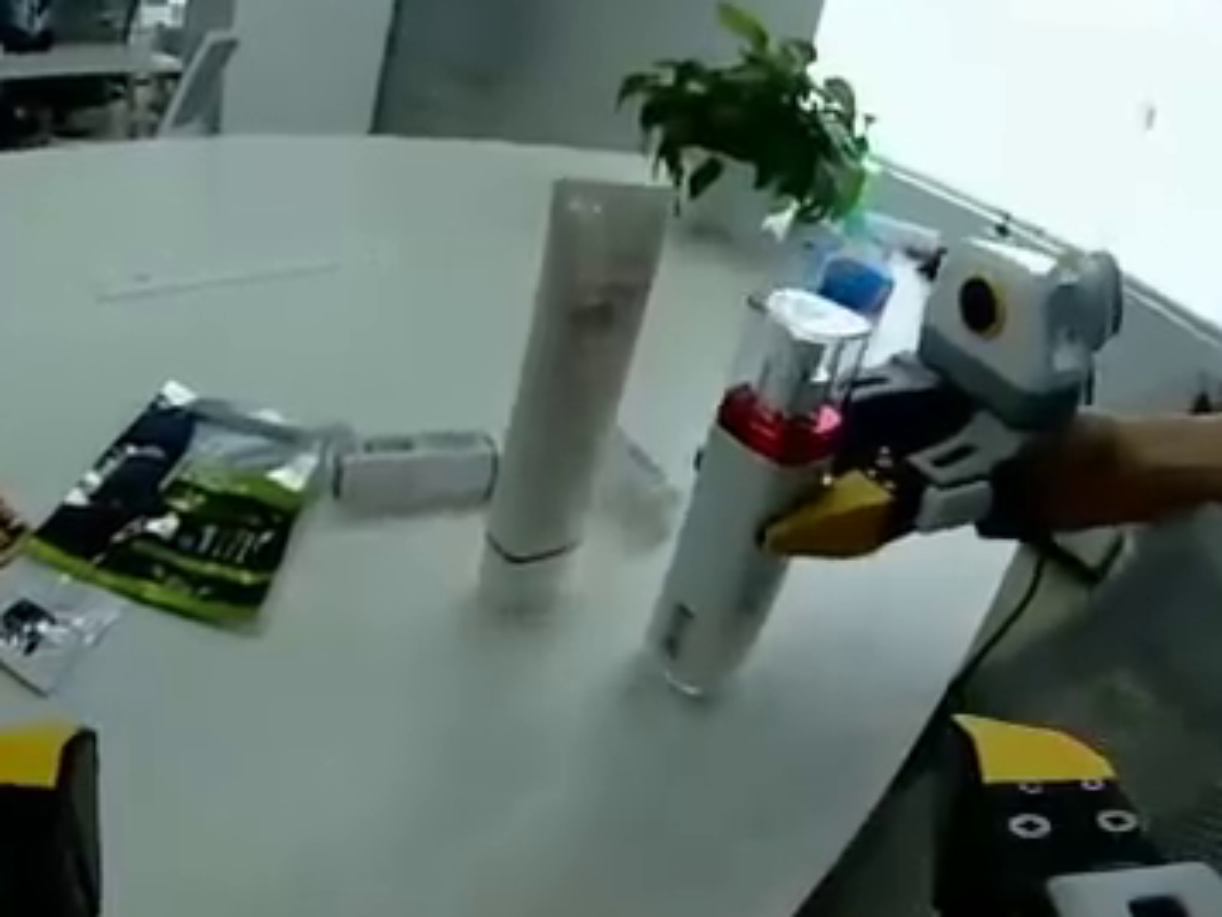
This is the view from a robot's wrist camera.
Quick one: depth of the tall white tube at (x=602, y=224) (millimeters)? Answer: about 234 mm
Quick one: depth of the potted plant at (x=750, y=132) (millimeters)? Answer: about 948 mm
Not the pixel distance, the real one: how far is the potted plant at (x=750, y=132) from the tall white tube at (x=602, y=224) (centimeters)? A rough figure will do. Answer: about 84 cm
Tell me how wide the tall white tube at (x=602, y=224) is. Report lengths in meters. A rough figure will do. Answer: about 0.04 m
